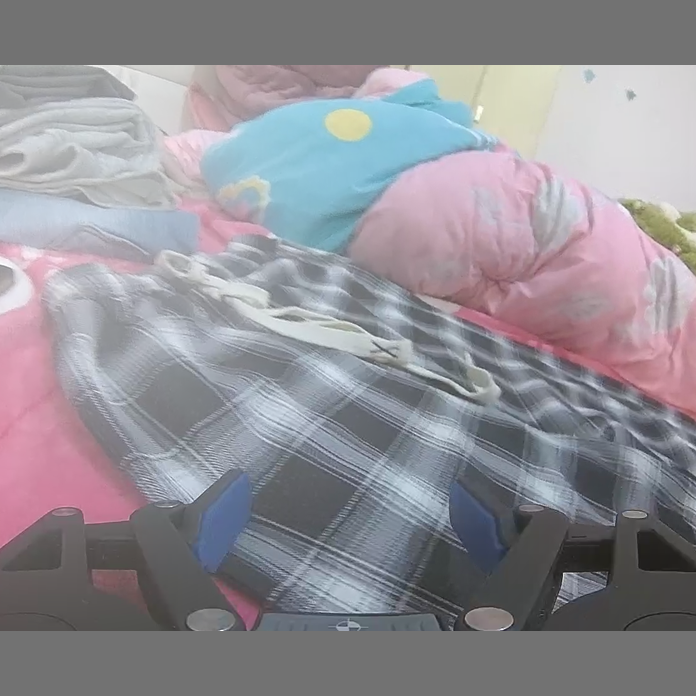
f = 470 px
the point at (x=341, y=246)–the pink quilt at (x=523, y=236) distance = 8.6 inches.
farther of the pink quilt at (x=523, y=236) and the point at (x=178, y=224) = The pink quilt at (x=523, y=236).
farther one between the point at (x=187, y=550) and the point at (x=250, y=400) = The point at (x=250, y=400).
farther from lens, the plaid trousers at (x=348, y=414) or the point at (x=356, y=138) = The point at (x=356, y=138).
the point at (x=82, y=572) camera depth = 2.6 inches.
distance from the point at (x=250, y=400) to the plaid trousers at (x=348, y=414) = 1.8 inches.
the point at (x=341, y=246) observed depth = 20.9 inches.
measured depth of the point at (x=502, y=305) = 21.8 inches.
